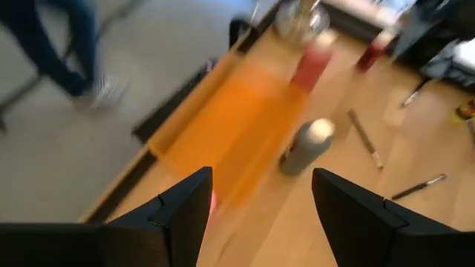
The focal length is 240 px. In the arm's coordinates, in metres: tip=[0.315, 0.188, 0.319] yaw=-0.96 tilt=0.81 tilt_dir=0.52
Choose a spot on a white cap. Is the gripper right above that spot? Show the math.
White cap: pixel (320, 130)
Where the gripper would land: (228, 232)
Error right in the picture ≈ 0.113 m
Error up in the picture ≈ 0.114 m
Picture right, in the arm's axes = (cos(yaw), sin(yaw)) = (cos(-0.96), sin(-0.96)) = (0.574, -0.819)
Picture up, in the arm's axes = (-sin(yaw), cos(yaw)) = (0.819, 0.574)
Move = error right × picture right + error up × picture up = 0.113 × (0.574, -0.819) + 0.114 × (0.819, 0.574) = (0.158, -0.027) m
Goal = tip + move = (0.315, 0.188) + (0.158, -0.027) = (0.473, 0.161) m
Length of the move = √(0.158² + (-0.027)²) = 0.160 m
Lined up (within 0.02 m)? 0.160 ≥ 0.02, so no
